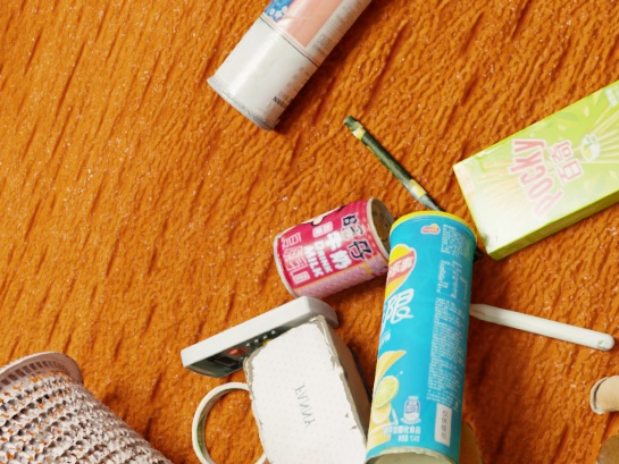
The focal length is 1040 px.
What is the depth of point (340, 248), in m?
0.85
